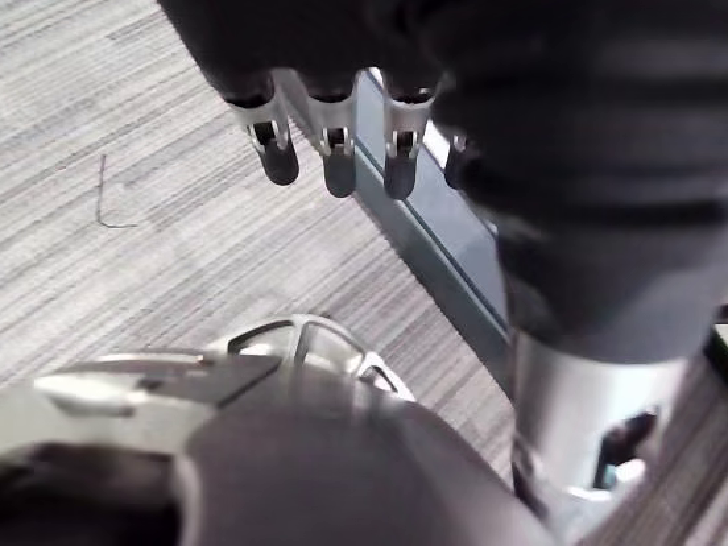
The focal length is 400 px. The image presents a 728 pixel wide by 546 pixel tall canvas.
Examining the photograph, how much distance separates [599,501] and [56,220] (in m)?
0.66

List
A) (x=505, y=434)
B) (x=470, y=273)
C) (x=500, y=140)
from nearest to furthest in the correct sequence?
(x=500, y=140)
(x=470, y=273)
(x=505, y=434)

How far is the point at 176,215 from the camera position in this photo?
22.86 inches

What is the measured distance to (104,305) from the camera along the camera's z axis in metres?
0.54

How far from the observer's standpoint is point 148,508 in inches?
4.27

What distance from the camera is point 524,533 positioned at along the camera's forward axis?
10.8 cm

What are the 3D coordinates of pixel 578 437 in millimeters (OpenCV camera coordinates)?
(48, 37, 87)

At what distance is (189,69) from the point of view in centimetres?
62.3

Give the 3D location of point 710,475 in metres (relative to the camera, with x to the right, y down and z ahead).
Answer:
(0.615, 0.360, 0.668)

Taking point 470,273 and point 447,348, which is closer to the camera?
point 470,273

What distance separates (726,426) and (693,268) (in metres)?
0.93

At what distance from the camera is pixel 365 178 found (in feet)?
1.78

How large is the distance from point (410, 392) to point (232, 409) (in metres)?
0.48

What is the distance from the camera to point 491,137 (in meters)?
0.06

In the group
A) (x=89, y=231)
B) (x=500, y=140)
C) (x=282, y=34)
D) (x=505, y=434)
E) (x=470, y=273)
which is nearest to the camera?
(x=500, y=140)

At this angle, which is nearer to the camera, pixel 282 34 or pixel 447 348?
pixel 282 34

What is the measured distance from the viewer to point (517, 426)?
3.91 inches

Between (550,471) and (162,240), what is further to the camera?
(162,240)

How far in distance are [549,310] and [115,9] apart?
0.78 m

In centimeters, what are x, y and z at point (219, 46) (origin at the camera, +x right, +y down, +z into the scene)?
(-3.1, -4.9, 9.1)

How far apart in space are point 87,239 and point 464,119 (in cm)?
62.0

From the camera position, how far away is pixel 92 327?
1.752 ft

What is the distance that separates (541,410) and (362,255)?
0.54m
